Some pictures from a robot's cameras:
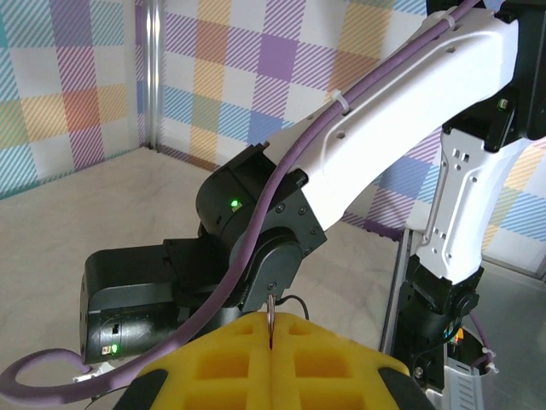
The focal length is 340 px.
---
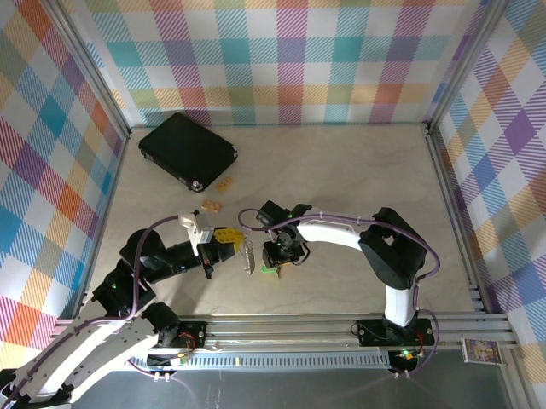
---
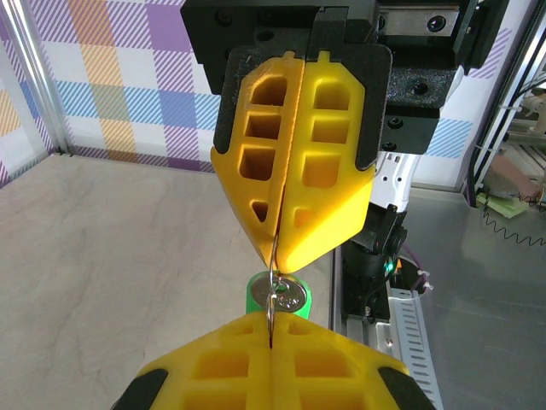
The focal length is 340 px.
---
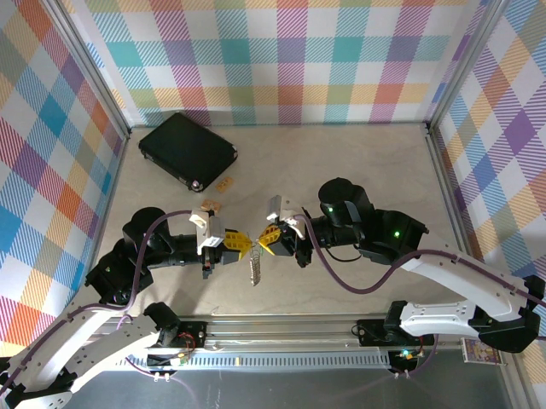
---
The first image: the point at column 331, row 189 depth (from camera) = 211mm
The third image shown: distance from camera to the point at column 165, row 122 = 832mm
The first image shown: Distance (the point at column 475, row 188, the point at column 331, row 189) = 204mm
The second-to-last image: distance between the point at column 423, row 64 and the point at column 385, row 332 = 436mm
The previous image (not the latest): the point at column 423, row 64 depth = 124mm
